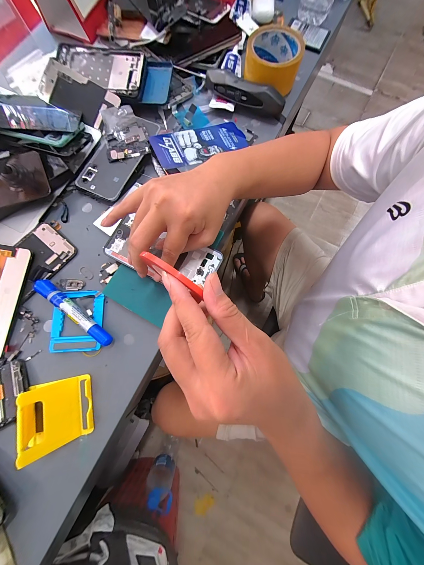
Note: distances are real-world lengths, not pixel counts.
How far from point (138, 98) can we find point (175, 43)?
0.571 feet

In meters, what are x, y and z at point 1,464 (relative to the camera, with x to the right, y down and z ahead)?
(-0.261, 0.226, 0.239)

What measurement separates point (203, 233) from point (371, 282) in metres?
0.203

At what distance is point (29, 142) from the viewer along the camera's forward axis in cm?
29.9

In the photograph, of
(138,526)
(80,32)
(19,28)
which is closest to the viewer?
(19,28)

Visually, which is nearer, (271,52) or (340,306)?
(340,306)

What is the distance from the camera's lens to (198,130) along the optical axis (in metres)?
0.334

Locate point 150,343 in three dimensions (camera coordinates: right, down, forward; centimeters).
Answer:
(-8.7, 8.6, 27.3)

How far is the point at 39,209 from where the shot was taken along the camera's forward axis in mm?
305

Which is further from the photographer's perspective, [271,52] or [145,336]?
[271,52]

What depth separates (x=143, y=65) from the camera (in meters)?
0.321

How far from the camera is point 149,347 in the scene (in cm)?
27.2

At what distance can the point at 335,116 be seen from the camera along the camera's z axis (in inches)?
49.00

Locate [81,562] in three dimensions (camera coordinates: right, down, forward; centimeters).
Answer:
(-33.0, 71.2, 49.2)

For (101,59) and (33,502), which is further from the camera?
(101,59)

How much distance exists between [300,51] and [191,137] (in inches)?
8.74

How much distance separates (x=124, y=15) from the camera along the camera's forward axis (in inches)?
14.76

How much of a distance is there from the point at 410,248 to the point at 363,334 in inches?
3.92

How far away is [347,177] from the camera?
0.299 metres

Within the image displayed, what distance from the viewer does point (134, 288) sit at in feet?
0.897

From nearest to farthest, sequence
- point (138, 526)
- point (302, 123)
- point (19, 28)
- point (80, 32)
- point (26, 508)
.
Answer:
point (26, 508) → point (19, 28) → point (80, 32) → point (138, 526) → point (302, 123)

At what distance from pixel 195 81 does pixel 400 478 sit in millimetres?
612
